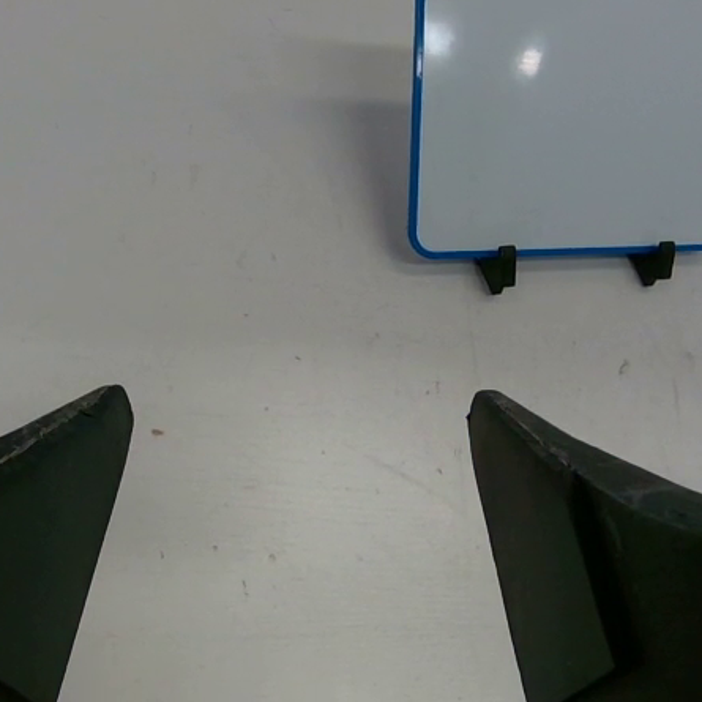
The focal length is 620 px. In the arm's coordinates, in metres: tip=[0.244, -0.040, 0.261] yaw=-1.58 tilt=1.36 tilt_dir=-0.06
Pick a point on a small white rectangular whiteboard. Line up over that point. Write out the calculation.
Small white rectangular whiteboard: at (589, 89)
Where the gripper would land: (221, 546)
Gap right in the picture: about 0.240 m
Gap up in the picture: about 0.315 m
Picture right, in the arm's axes = (cos(yaw), sin(yaw)) = (cos(-1.58), sin(-1.58)) = (-0.009, -1.000)
Picture up, in the arm's axes = (-sin(yaw), cos(yaw)) = (1.000, -0.009)
Move = gap right * picture right + gap up * picture up = 0.240 * (-0.009, -1.000) + 0.315 * (1.000, -0.009) = (0.313, -0.243) m
Target = tip + move = (0.244, -0.040) + (0.313, -0.243) = (0.557, -0.283) m
Distance to move = sqrt(0.313^2 + (-0.243)^2) = 0.396 m
Already lined up (within 0.02 m)? 0.396 >= 0.02, so no
